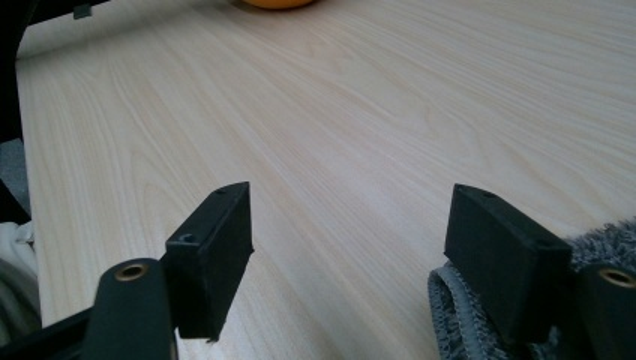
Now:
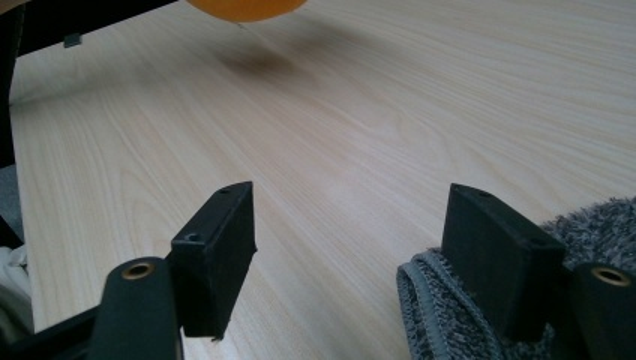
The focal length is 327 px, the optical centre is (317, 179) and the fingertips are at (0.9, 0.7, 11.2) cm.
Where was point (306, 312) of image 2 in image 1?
[328, 313]
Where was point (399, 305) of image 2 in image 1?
[429, 311]
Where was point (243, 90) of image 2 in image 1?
[261, 71]
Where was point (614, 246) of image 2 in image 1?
out of view
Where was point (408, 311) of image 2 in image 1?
[440, 319]
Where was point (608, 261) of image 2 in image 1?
out of view
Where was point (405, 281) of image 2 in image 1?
[438, 286]
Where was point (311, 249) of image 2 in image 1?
[332, 245]
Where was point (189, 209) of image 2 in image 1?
[203, 195]
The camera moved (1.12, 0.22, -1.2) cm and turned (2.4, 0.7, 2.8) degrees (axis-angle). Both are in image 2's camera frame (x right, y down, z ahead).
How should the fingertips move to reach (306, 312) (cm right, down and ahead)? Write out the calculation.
Match in image 1: (328, 313)
Lens distortion: small
With the camera's turn undone = (328, 313) rotated by (-2.4, -0.7, -2.8) degrees = (331, 329)
Shift in x = 331 - 306 = 25 px
Pixels from centre = 331 - 317 = 14 px
Depth = (focal length * move right - pixels from centre * move ahead) / shift = (327 * 1.12 - 14 * (-1.2)) / 25 = (366.24 - (-16.8)) / 25 = 383.04 / 25 = 15.3 cm
Right of the camera = (x - centre x) * depth / focal length = (306 - 317) * 15.3 / 327 = -0.5 cm
Down from the camera = (y - centre y) * depth / focal length = (312 - 179) * 15.3 / 327 = 6.2 cm
Offset = (right, down, depth) - fingertips = (-0.5, 6.2, 15.3) - (0.9, 0.7, 11.2) = (-1.4, 5.5, 4.1) cm
Between the fingers? no
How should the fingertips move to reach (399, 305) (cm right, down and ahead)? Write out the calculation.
Match in image 1: (429, 311)
Lens distortion: small
With the camera's turn undone = (429, 311) rotated by (-2.4, -0.7, -2.8) degrees = (433, 321)
Shift in x = 433 - 399 = 34 px
Pixels from centre = 433 - 317 = 116 px
Depth = (focal length * move right - pixels from centre * move ahead) / shift = (327 * 1.12 - 116 * (-1.2)) / 34 = (366.24 - (-139.2)) / 34 = 505.44 / 34 = 14.9 cm
Right of the camera = (x - centre x) * depth / focal length = (399 - 317) * 14.9 / 327 = 3.7 cm
Down from the camera = (y - centre y) * depth / focal length = (305 - 179) * 14.9 / 327 = 5.7 cm
Offset = (right, down, depth) - fingertips = (3.7, 5.7, 14.9) - (0.9, 0.7, 11.2) = (2.8, 5.0, 3.7) cm
Between the fingers? no
